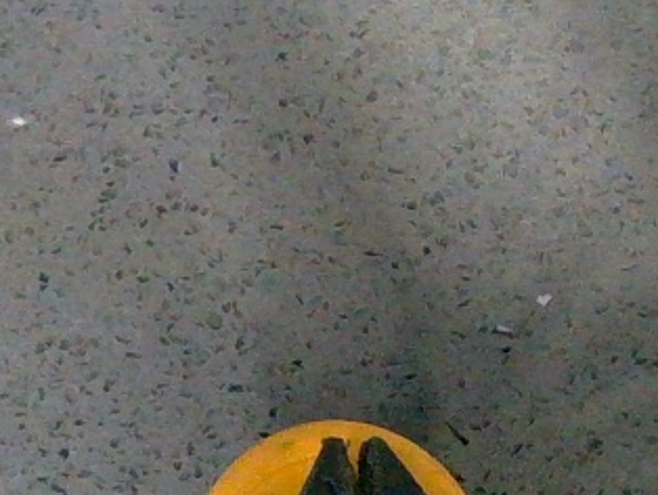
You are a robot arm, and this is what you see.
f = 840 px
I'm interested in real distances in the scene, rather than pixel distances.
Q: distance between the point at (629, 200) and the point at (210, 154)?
About 9.5 centimetres, straight-line.
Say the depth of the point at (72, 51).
It's about 20.8 centimetres away.
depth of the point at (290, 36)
Around 20.7 centimetres.
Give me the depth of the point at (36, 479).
It's roughly 17.2 centimetres from the lens.
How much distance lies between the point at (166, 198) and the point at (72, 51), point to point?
They're about 4.8 centimetres apart.
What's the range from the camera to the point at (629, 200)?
Approximately 18.5 centimetres.
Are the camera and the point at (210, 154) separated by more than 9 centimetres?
yes
